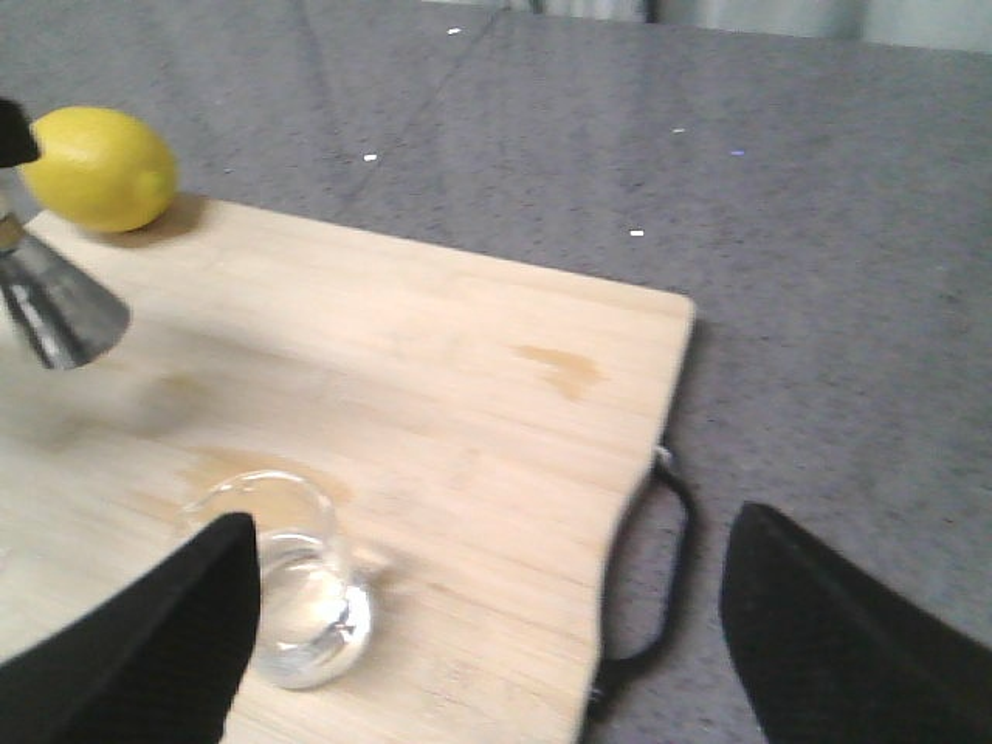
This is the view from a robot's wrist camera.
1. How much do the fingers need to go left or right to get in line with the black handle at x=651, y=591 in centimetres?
right by 6
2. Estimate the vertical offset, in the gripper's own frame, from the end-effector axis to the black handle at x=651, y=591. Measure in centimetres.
down by 11
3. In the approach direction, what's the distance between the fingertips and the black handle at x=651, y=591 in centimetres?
13
